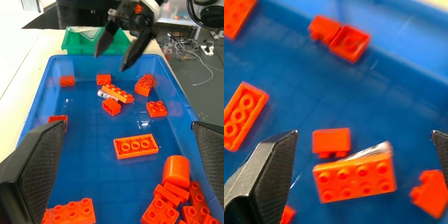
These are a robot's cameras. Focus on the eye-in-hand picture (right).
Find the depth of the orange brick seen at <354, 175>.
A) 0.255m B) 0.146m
B) 0.146m
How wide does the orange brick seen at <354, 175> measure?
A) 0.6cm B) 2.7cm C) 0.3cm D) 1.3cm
B) 2.7cm
